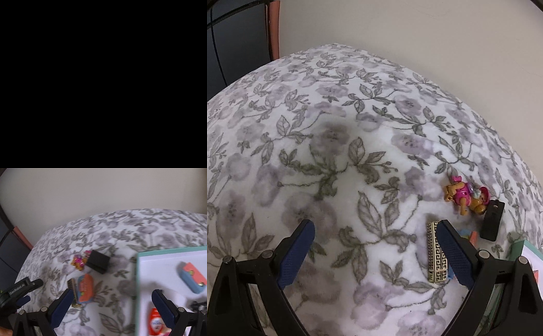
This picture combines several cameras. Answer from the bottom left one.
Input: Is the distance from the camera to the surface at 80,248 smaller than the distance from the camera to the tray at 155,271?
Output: no
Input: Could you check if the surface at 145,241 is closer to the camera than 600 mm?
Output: yes
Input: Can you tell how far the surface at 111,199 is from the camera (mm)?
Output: I'd estimate 403 mm.
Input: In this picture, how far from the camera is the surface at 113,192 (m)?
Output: 0.375 m, roughly.
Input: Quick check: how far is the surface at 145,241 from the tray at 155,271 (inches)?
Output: roughly 3.8 in
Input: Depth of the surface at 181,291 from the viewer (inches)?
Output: Its depth is about 4.9 in.
